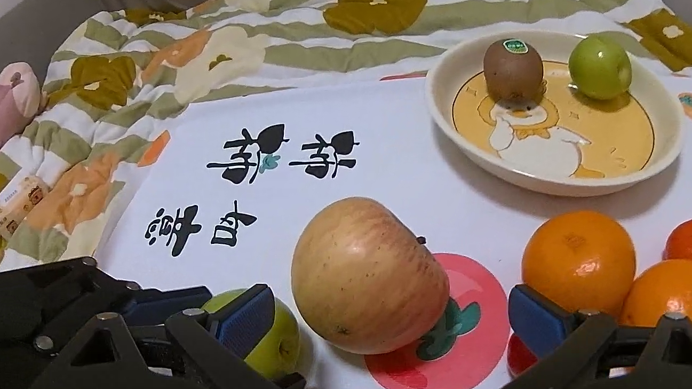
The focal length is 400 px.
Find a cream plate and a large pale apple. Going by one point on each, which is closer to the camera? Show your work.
Cream plate: pixel (666, 155), depth ≈ 20.4 cm
Large pale apple: pixel (370, 275), depth ≈ 14.9 cm
Depths: 14.9 < 20.4
Closer to the camera: large pale apple
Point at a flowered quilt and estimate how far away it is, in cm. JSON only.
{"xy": [277, 22], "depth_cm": 90.0}
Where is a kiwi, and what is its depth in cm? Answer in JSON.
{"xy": [512, 68], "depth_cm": 27.7}
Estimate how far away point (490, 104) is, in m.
0.301
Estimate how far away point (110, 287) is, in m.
0.144
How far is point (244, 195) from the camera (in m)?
0.280
